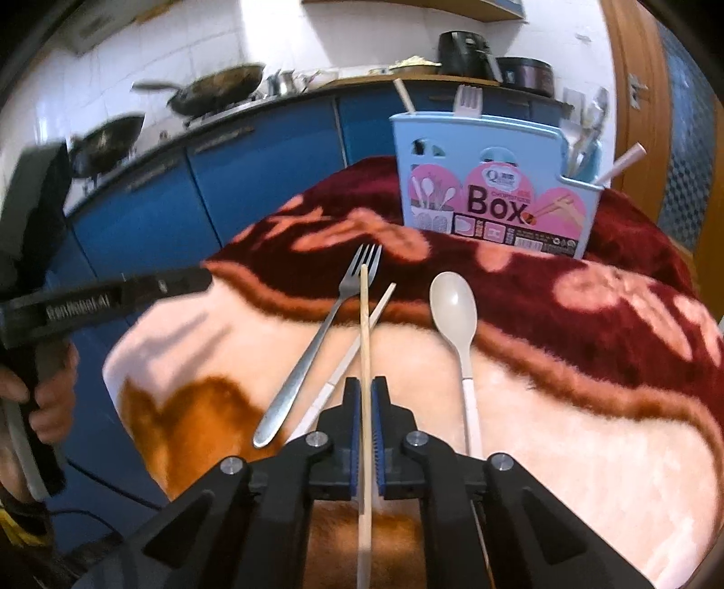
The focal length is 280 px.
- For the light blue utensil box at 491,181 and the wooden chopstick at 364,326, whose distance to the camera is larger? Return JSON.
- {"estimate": "light blue utensil box"}
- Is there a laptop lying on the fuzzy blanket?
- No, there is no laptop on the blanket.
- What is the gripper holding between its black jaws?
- A thin wooden chopstick
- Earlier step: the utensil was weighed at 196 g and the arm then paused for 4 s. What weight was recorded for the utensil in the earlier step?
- 196 g
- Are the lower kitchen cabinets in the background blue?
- Yes, the lower cabinets are blue.
